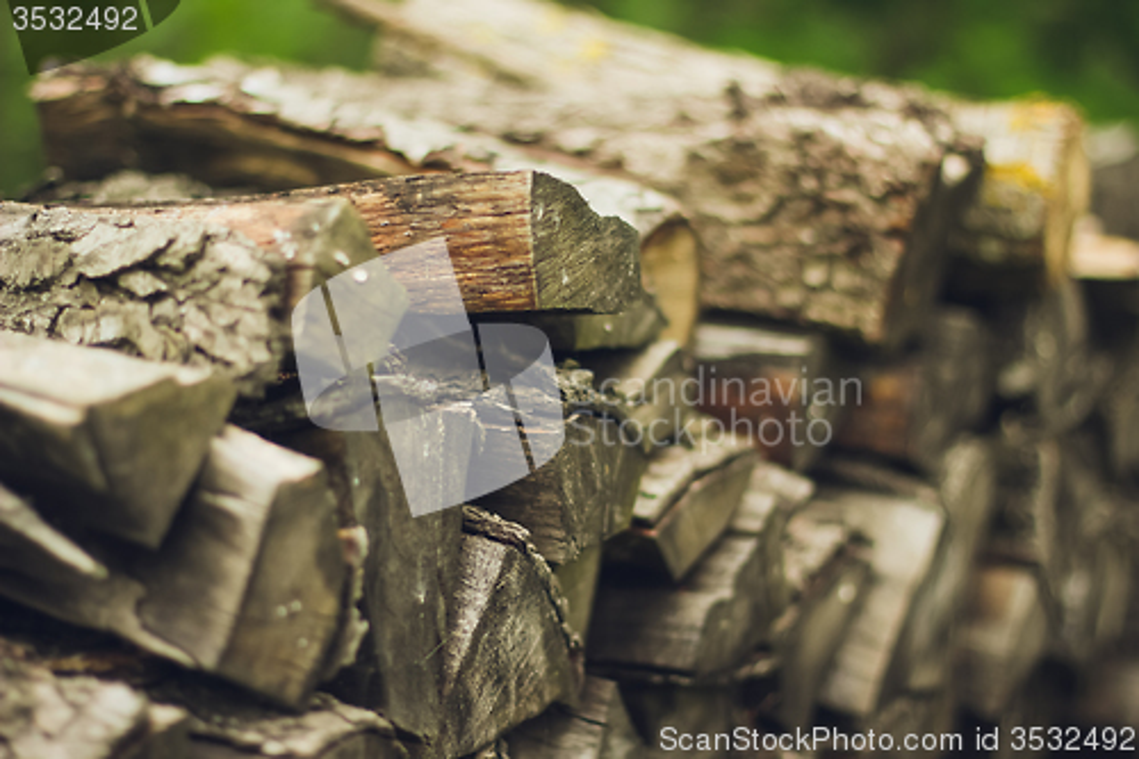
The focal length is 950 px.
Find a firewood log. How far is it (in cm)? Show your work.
Pixel: (377, 151)
Endpoints: (53, 83), (695, 279)
Size in the image = √((695 − 53)² + (279 − 83)²) = 671 px
Actual size ≈ 29.1 cm
Distance = focal length × actual size / size in the image = 950 × 29.1 / 671 = 41.2 cm
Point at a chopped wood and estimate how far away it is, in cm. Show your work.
Pixel: (885, 596)
Endpoints: (864, 719), (894, 495)
Size in the image = √((894 − 864)² + (719 − 495)²) = 226 px
Actual size ≈ 11.5 cm
Distance = focal length × actual size / size in the image = 950 × 11.5 / 226 = 48.3 cm
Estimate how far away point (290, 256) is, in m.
0.23
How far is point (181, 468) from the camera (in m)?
0.21
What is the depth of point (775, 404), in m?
0.46
